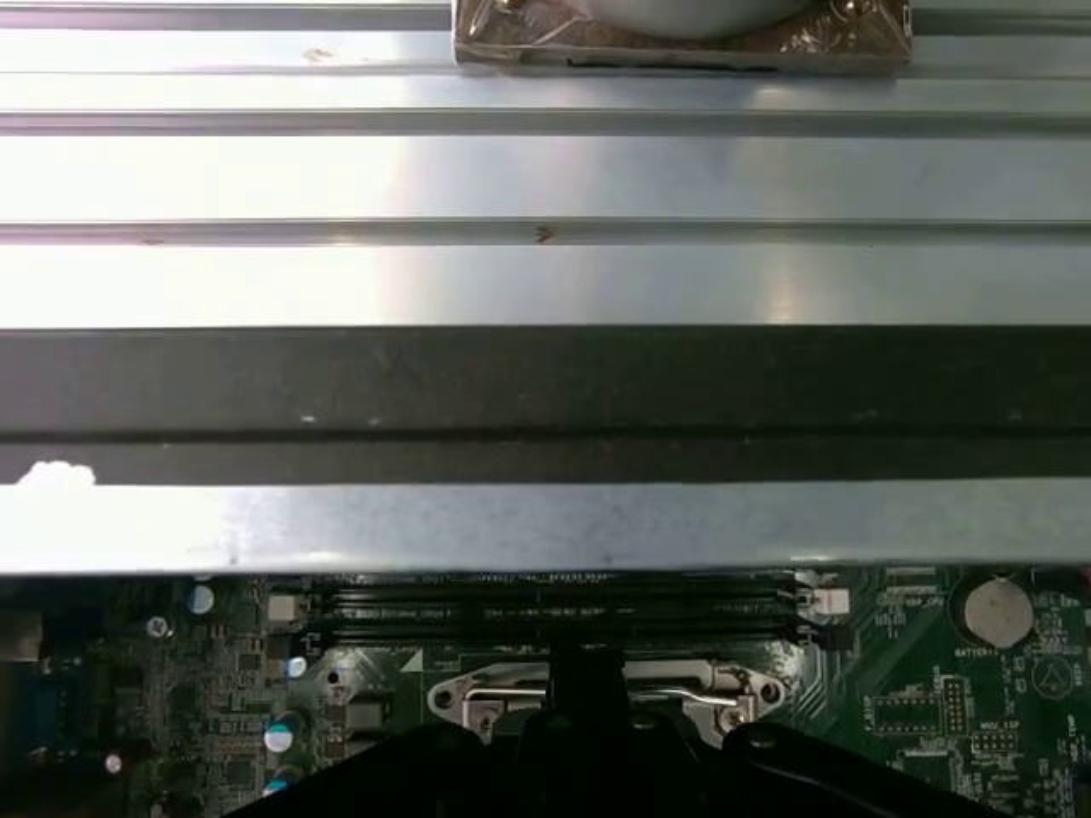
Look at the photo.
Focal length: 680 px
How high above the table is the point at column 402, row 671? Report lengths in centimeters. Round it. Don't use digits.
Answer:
Three centimetres
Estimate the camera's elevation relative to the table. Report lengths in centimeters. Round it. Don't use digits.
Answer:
Twenty-three centimetres
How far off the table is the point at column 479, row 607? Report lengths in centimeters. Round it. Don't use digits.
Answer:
Three centimetres
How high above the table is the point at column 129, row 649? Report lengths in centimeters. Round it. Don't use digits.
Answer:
Three centimetres
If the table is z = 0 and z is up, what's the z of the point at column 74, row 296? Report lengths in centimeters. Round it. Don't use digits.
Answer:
Zero centimetres
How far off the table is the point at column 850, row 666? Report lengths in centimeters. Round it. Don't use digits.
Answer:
Three centimetres
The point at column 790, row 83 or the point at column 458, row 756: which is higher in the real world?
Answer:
The point at column 458, row 756
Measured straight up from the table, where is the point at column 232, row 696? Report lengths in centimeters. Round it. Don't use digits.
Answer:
Three centimetres
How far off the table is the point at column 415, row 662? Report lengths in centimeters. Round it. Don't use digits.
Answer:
Three centimetres
